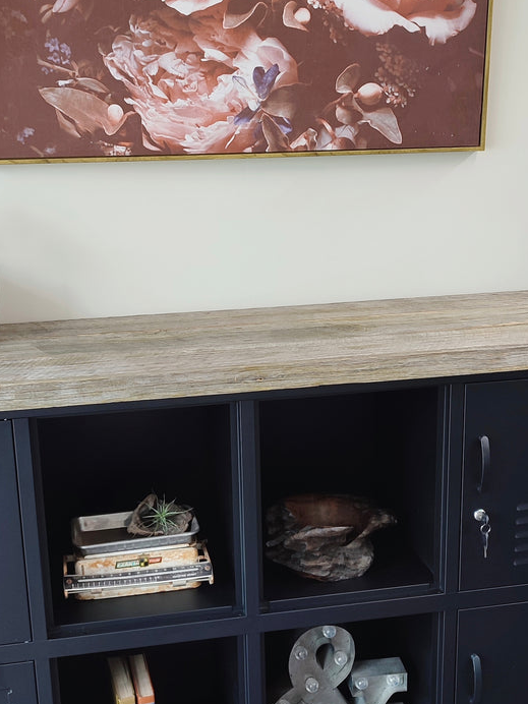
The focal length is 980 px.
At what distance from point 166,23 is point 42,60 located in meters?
0.25

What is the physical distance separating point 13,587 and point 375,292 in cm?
102

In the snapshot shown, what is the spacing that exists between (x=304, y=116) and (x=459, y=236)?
46 cm

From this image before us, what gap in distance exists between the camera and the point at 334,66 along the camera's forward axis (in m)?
2.06

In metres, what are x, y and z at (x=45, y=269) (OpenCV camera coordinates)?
(-0.46, -0.17, 2.05)

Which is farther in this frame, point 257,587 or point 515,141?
point 515,141

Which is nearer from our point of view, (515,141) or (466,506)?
(466,506)

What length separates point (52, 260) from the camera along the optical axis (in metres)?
2.05

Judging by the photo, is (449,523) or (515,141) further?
(515,141)

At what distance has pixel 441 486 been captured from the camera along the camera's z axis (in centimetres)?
187

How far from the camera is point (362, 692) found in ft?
6.73

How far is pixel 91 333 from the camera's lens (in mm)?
1946

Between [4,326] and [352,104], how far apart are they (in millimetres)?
864

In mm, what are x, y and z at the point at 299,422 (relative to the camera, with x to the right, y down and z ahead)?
(79, 158, 2184)

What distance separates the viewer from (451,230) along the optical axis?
2.23 m

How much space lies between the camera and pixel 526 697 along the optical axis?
1.99 metres

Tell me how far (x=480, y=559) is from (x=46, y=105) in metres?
1.23

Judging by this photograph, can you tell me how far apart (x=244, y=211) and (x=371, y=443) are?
598 millimetres

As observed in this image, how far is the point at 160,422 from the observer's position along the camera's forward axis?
212 centimetres

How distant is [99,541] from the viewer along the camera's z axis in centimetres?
194

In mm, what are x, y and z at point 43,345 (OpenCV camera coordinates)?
(-417, -12, 1844)
